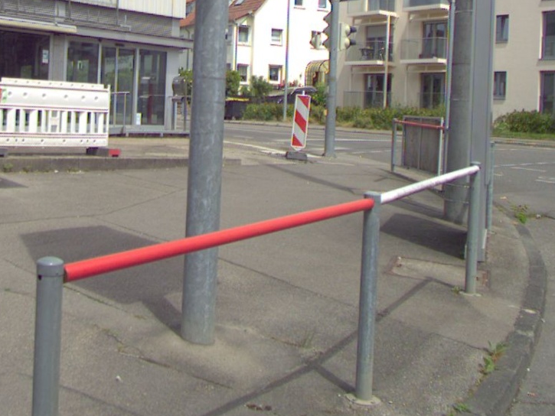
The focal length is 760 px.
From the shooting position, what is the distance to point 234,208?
884cm

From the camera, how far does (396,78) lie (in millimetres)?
45244

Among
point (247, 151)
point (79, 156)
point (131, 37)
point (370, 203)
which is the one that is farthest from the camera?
point (131, 37)

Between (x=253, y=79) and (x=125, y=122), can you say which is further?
(x=253, y=79)

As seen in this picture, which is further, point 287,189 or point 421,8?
point 421,8

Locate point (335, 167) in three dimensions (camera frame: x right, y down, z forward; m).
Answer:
(0.99, -0.72, 14.29)

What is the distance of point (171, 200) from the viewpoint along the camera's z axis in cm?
891

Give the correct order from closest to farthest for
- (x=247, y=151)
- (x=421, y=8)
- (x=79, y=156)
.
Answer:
(x=79, y=156) → (x=247, y=151) → (x=421, y=8)

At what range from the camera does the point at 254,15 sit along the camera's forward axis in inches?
2295

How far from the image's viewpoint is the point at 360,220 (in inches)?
344

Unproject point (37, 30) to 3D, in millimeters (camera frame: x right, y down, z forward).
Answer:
(-5411, -3858, 16467)

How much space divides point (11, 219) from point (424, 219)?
185 inches

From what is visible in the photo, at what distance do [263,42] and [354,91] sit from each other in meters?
14.0

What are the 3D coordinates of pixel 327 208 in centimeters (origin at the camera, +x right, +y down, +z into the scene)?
(55, -1, 944)

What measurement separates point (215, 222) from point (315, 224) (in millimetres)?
1120

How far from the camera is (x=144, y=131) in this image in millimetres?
18521

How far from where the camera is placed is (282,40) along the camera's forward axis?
5984 cm

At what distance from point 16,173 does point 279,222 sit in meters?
3.97

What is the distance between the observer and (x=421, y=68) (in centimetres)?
4407

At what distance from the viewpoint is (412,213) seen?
9700mm

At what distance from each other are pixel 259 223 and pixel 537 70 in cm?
3442

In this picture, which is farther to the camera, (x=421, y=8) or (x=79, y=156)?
(x=421, y=8)

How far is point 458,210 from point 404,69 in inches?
1434
